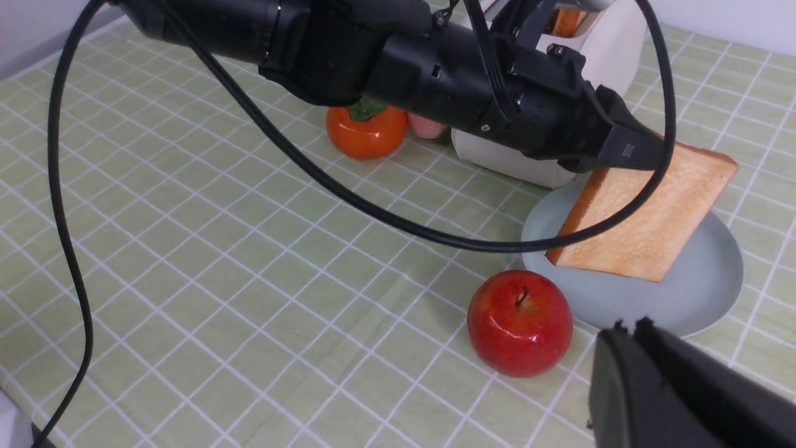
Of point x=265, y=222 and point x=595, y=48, point x=265, y=222 is lower.
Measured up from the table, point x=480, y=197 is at 0 cm.
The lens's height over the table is 42 cm.
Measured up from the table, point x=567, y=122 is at 20 cm.
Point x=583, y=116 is 20 cm above the table.
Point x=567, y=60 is 22 cm above the table.
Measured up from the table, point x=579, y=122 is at 20 cm.
